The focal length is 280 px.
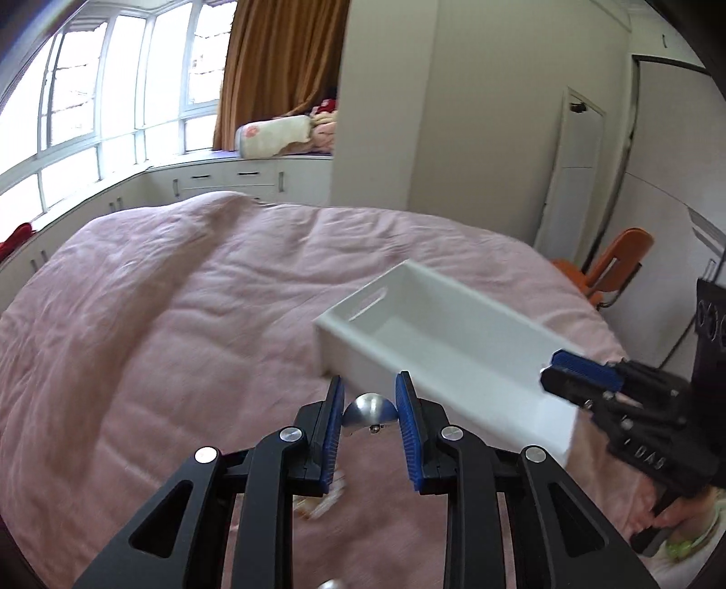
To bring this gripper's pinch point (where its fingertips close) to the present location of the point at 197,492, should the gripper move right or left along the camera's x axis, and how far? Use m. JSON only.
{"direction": "left", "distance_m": 0.044}

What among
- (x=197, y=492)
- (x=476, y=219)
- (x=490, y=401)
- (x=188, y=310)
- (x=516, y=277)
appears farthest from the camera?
(x=476, y=219)

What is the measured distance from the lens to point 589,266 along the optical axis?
56.76 inches

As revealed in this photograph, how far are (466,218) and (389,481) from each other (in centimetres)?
142.0

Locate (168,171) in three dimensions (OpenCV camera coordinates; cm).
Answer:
(-136.4, -97.4, 137.5)

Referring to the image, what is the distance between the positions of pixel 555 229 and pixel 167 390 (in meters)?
2.10

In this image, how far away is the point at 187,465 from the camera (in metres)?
0.06

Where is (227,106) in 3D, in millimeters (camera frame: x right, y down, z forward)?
(-1041, -1547, 1467)

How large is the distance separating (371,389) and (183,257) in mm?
438

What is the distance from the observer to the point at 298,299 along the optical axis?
45.0 cm

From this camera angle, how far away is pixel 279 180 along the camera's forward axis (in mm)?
1488

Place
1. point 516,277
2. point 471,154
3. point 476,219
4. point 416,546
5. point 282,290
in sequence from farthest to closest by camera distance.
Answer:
1. point 476,219
2. point 471,154
3. point 516,277
4. point 282,290
5. point 416,546

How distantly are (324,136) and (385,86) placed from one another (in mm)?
544

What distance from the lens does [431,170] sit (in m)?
1.21

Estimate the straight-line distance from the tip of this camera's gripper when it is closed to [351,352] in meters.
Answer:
0.17

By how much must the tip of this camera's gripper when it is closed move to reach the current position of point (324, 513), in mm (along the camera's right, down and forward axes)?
(-40, 162, 88)

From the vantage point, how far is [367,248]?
2.017 feet

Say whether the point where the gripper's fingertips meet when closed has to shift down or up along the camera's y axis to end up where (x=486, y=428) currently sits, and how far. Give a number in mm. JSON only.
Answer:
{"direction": "down", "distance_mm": 67}

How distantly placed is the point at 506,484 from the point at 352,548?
0.729 feet

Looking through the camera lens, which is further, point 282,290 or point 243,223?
point 243,223

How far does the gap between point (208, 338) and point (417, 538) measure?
35.4cm

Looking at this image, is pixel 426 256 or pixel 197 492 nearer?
pixel 197 492

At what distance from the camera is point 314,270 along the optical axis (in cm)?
52.0

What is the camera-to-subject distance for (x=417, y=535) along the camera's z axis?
207 mm

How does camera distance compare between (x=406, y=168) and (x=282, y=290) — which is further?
(x=406, y=168)

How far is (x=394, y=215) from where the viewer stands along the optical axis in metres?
0.79

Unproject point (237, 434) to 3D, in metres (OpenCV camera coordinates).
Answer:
(-0.138, 0.131, 0.257)
